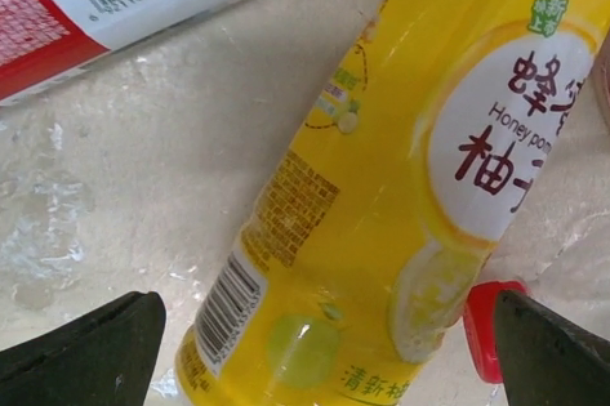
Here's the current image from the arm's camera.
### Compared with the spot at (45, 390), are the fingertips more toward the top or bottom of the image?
Top.

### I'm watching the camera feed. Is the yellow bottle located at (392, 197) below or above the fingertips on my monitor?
Above.

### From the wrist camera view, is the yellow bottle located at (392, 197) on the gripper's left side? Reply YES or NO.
NO.

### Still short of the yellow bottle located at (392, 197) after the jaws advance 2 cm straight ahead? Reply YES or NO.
NO.

